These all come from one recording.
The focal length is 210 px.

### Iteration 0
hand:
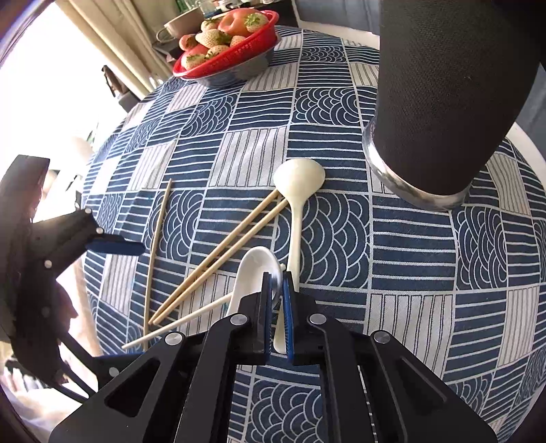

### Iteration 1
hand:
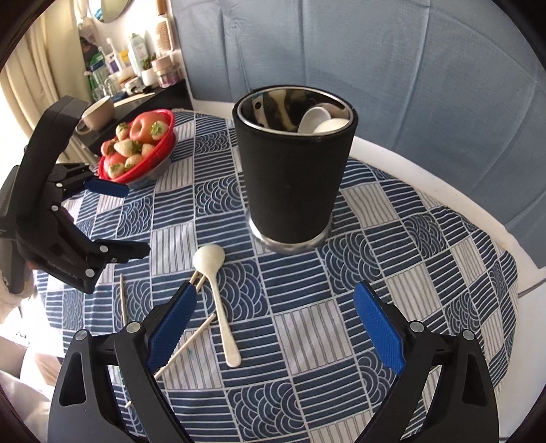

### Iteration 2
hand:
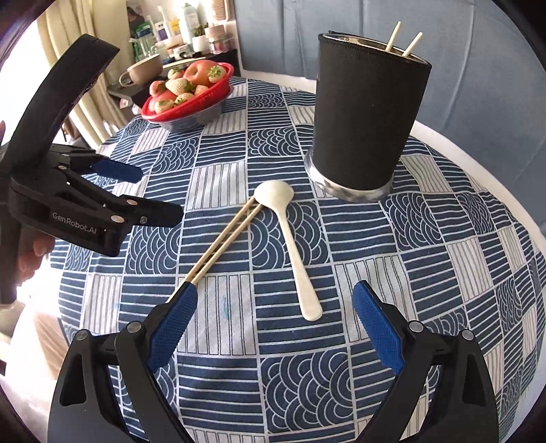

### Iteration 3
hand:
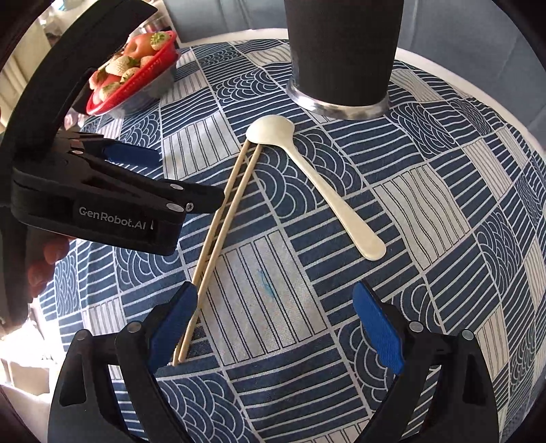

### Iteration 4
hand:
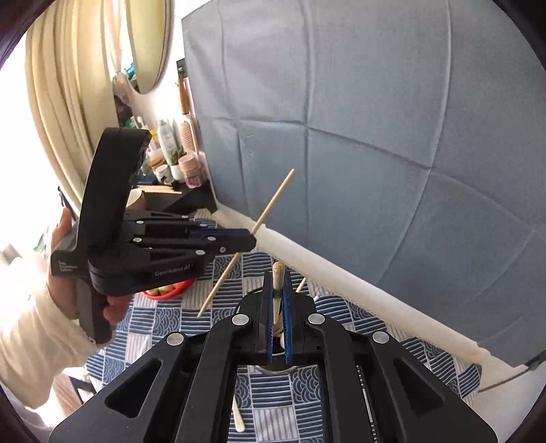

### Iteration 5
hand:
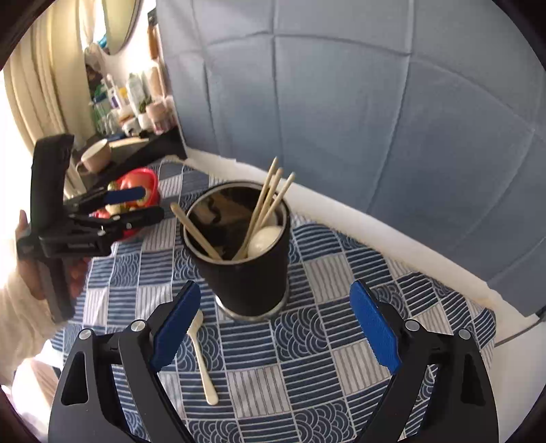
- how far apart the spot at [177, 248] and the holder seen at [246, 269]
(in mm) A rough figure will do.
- Approximately 245mm
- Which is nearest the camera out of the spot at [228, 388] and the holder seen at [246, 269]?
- The holder seen at [246, 269]
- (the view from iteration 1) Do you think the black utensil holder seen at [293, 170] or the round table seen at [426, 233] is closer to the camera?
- The black utensil holder
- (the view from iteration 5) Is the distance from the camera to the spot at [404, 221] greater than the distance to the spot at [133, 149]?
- Nope
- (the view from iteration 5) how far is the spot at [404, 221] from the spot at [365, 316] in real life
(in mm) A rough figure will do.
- Approximately 319mm
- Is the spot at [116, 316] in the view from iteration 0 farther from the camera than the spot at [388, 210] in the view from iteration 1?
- Nope
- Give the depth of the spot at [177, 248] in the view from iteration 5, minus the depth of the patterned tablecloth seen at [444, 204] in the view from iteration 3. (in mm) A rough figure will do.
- 230mm
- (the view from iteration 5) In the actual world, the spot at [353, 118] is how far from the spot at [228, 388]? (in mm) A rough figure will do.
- Approximately 423mm
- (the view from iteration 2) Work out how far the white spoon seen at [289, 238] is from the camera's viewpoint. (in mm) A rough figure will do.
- Approximately 193mm
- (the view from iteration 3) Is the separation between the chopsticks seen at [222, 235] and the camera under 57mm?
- Nope
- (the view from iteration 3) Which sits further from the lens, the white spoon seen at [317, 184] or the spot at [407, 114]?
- The spot at [407, 114]
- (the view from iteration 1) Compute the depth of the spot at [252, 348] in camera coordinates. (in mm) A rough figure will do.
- Approximately 198mm
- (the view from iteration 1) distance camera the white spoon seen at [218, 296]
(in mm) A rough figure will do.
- Approximately 226mm
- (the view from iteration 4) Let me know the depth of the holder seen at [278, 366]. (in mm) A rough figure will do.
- Approximately 293mm
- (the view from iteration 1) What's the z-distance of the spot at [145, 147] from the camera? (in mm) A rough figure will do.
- Approximately 276mm
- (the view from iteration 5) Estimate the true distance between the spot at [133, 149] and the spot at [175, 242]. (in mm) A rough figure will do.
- Approximately 378mm
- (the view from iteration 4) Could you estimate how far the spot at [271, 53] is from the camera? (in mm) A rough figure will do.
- Approximately 266mm
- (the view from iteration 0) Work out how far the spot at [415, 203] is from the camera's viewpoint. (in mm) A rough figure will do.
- Approximately 137mm
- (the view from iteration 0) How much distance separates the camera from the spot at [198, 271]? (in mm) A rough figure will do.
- Approximately 163mm
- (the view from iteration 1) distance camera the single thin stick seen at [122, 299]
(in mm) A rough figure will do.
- Approximately 219mm
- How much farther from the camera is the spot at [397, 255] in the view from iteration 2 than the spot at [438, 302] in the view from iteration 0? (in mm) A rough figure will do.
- 74mm
